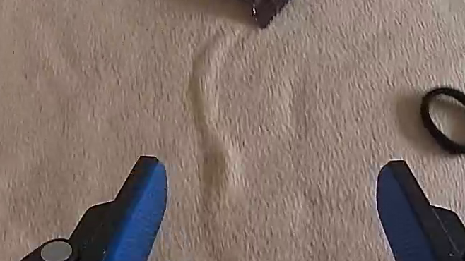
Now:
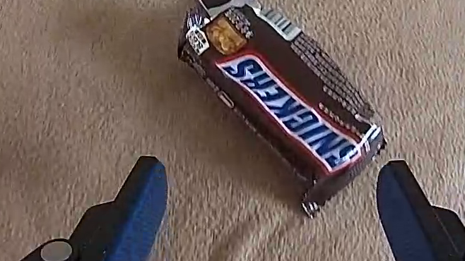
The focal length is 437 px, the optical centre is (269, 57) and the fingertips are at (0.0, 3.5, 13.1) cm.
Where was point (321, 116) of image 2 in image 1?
out of view
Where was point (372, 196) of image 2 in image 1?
[311, 12]
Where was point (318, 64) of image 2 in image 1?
out of view
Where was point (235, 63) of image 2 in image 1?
out of view
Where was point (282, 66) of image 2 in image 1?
out of view
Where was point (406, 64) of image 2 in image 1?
out of view
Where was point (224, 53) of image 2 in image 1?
out of view
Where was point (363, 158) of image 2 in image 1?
out of view
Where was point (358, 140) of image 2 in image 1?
out of view
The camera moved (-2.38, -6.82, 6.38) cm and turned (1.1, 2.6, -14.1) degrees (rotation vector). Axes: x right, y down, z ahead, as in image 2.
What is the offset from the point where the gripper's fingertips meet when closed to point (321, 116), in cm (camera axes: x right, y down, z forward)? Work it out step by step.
Same point in image 1: out of view, so can't triangulate
Estimated depth ≈ 15.0 cm
Right of the camera = (x - centre x) * depth / focal length = (321 - 269) * 15.0 / 437 = 1.8 cm
Down from the camera = (y - centre y) * depth / focal length = (116 - 57) * 15.0 / 437 = 2.0 cm
Offset = (right, down, depth) - fingertips = (1.8, 2.0, 15.0) - (0.0, 3.5, 13.1) = (1.8, -1.5, 1.9) cm
Between the fingers? no
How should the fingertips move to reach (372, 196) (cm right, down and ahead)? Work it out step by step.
Same point in image 1: (311, 12)
Lens distortion: noticeable, but triangulation still works here
Corrected for the turn = (311, 12) rotated by (-1.1, -2.6, 14.1) degrees = (300, 30)
Parallax in y = 30 - 196 = -166 px
Pixels from centre = 30 - 57 = -27 px
Depth = (focal length * move down - pixels from centre * move ahead) / parallax = (437 * (-6.82) - (-27) * 6.38) / (-166) = (-2980.34 - (-172.26)) / (-166) = -2808.08 / (-166) = 16.9 cm
Right of the camera ≈ 4.2 cm
Down from the camera ≈ 5.7 cm
Offset = (right, down, depth) - fingertips = (4.2, 5.7, 16.9) - (0.0, 3.5, 13.1) = (4.2, 2.2, 3.8) cm
Between the fingers? no
